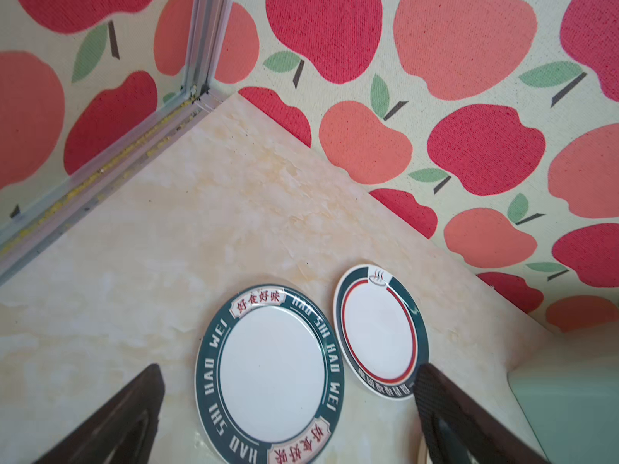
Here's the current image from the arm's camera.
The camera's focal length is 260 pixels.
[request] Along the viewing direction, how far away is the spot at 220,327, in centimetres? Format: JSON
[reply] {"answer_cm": 29}
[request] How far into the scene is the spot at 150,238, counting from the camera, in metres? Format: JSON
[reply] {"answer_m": 0.30}
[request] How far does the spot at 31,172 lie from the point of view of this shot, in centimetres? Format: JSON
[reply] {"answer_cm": 27}
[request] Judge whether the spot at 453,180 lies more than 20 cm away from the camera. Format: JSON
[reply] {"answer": true}
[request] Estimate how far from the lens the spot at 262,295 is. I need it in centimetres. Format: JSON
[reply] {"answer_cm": 33}
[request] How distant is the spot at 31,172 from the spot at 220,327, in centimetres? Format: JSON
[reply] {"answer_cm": 27}
